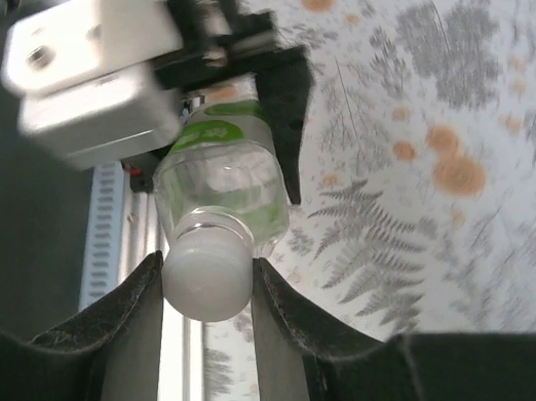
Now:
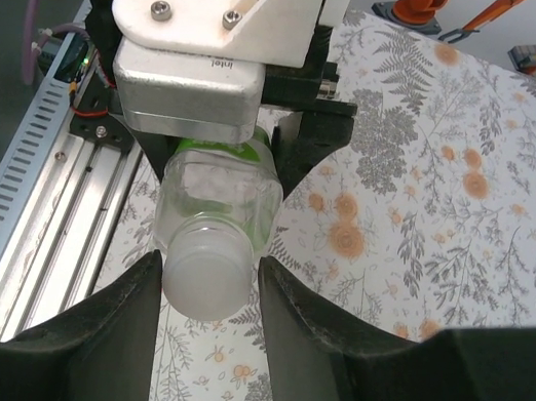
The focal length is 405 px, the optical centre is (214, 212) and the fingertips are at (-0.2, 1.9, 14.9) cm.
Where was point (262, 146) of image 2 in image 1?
[251, 118]
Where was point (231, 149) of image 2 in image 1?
[213, 136]
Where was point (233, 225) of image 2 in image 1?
[226, 214]
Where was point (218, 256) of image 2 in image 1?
[207, 257]
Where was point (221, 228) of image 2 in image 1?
[217, 220]
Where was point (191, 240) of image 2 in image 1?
[182, 244]
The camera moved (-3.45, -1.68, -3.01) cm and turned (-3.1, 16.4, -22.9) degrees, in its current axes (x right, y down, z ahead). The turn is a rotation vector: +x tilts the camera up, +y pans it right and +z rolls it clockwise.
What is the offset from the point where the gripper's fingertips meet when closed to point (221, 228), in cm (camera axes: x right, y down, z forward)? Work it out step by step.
Same point in image 1: (217, 220)
Lens distortion: small
Without the rotation = (217, 220) rotated by (3.1, -16.4, 22.9) degrees = (102, 175)
Disparity in x = 102 − 221 = -119 px
Pixels from centre = 102 − 214 = -112 px
Depth = (focal length × move right − pixels from centre × move ahead) / disparity = (405 × (-3.45) − (-112) × (-3.01)) / (-119) = (-1397.25 − 337.12) / (-119) = -1734.37 / (-119) = 14.6 cm
Right of the camera = (x − centre x) × depth / focal length = (221 − 214) × 14.6 / 405 = 0.3 cm
Down from the camera = (y − centre y) × depth / focal length = (228 − 212) × 14.6 / 405 = 0.6 cm
From the fingertips = (right, down, depth) − fingertips = (0.3, 0.6, 14.6) − (-0.2, 1.9, 14.9) = (0.5, -1.3, -0.3) cm
Would the fingertips close on that exact spot? maybe
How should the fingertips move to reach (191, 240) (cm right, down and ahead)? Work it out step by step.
Same point in image 1: (182, 244)
Lens distortion: small
Without the rotation = (182, 244) rotated by (3.1, -16.4, 22.9) degrees = (56, 184)
Disparity in x = 56 − 191 = -135 px
Pixels from centre = 56 − 214 = -158 px
Depth = (focal length × move right − pixels from centre × move ahead) / disparity = (405 × (-3.45) − (-158) × (-3.01)) / (-135) = (-1397.25 − 475.58) / (-135) = -1872.83 / (-135) = 13.9 cm
Right of the camera = (x − centre x) × depth / focal length = (191 − 214) × 13.9 / 405 = -0.8 cm
Down from the camera = (y − centre y) × depth / focal length = (240 − 212) × 13.9 / 405 = 1.0 cm
From the fingertips = (right, down, depth) − fingertips = (-0.8, 1.0, 13.9) − (-0.2, 1.9, 14.9) = (-0.6, -0.9, -1.0) cm
Would the fingertips close on that exact spot? maybe
